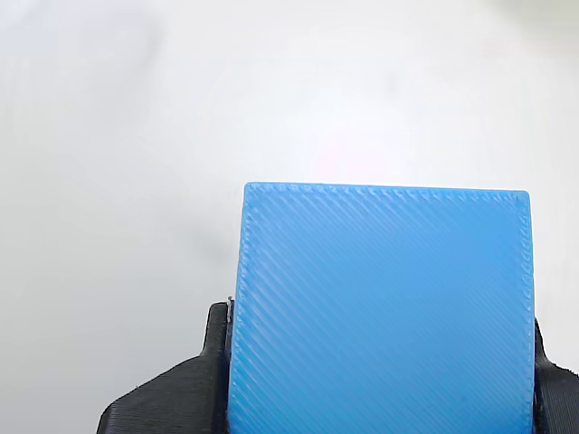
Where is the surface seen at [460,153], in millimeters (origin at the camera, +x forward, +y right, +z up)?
(258, 65, 28)

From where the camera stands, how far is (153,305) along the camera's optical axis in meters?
0.241

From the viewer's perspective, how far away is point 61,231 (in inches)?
10.09

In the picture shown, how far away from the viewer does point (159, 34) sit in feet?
0.958

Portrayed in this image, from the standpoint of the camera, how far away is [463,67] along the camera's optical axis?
274mm

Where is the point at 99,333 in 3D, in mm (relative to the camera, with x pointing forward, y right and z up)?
(238, -84, -46)

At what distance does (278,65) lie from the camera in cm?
28.0

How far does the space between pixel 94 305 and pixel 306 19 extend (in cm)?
16.5

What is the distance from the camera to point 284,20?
29.0cm

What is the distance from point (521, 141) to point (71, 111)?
0.211 m

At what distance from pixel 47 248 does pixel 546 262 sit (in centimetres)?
21.3

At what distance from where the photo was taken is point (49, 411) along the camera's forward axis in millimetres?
226

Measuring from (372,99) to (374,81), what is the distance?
0.40 inches

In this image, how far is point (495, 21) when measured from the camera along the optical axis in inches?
11.21

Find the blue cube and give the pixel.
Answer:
[381, 307]
